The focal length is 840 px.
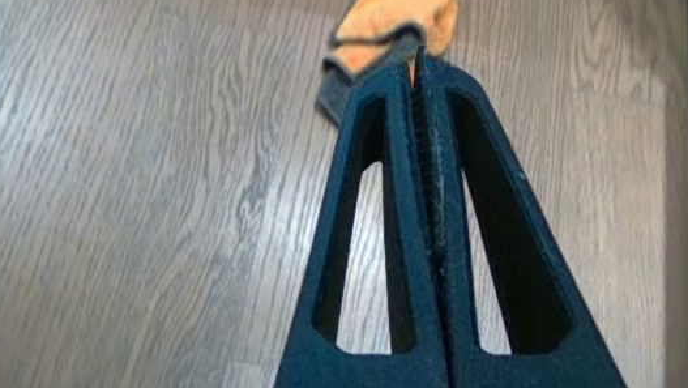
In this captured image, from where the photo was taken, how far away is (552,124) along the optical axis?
30.16 inches

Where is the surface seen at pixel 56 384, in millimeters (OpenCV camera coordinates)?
(-219, 143, 648)

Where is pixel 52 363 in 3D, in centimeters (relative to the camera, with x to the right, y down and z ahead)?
(-22.4, 12.8, 65.3)

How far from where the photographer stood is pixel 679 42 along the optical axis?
0.817 meters

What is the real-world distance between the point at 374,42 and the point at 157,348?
321mm

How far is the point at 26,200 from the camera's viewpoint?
691 millimetres

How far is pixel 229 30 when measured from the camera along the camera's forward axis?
0.762 m

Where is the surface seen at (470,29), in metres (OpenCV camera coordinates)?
(0.120, -0.160, 0.791)

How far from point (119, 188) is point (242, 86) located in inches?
5.52

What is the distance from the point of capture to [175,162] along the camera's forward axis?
716mm

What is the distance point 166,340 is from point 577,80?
44.1 centimetres

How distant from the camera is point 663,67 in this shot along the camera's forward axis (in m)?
0.802

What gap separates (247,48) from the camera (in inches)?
29.84

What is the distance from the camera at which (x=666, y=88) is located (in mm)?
795

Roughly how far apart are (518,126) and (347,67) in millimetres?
166

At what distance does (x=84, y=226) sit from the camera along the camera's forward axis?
689 millimetres
